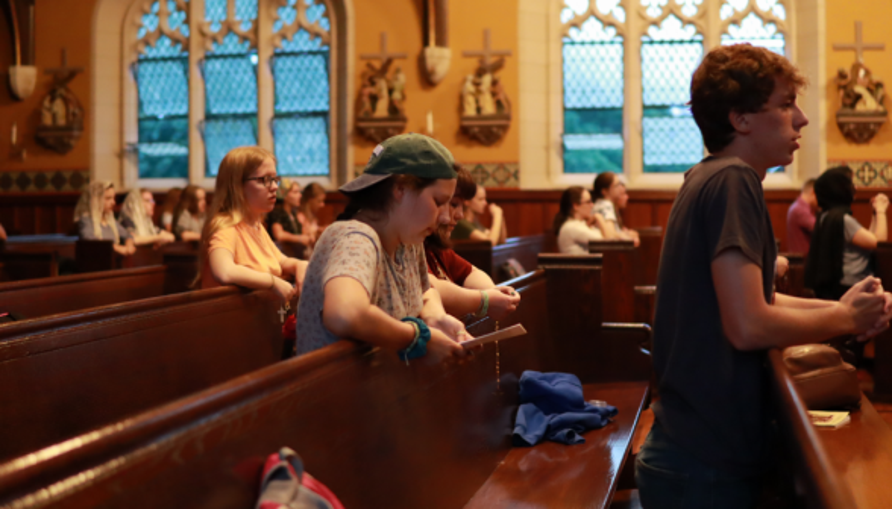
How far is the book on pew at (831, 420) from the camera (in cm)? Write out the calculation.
Opposite edges: (810, 419), (850, 419)
True span: about 14.3 cm
Apparent span = 850 - 810 = 40 px
Focal length: about 840 px
Distance from the camera = focal length * true span / apparent span = 840 * 14.3 / 40 = 300.3 cm
